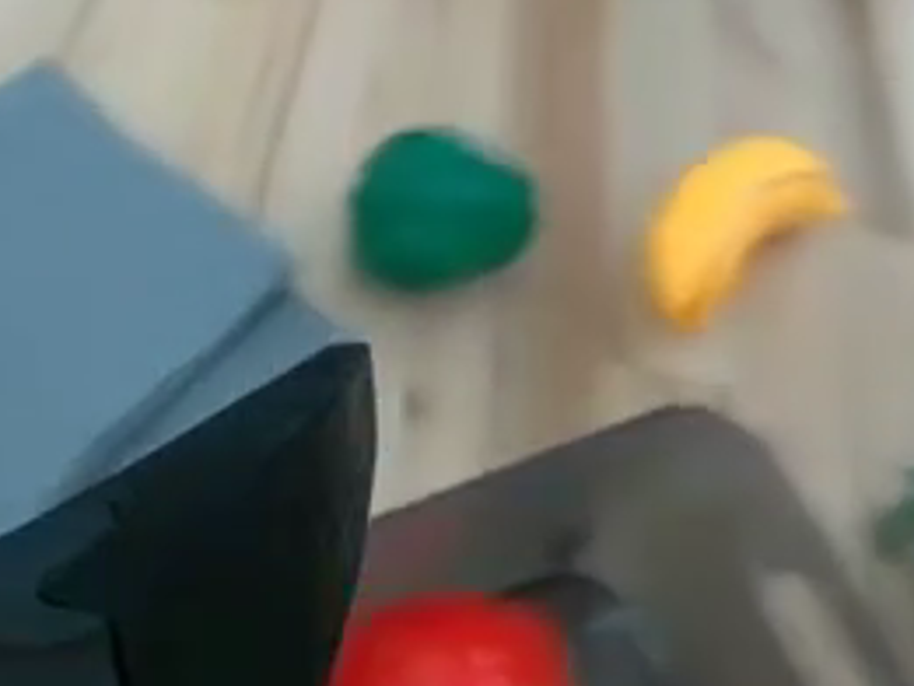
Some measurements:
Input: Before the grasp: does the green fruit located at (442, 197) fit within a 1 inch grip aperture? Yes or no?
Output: no
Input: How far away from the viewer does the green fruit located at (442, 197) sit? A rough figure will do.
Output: approximately 13 inches
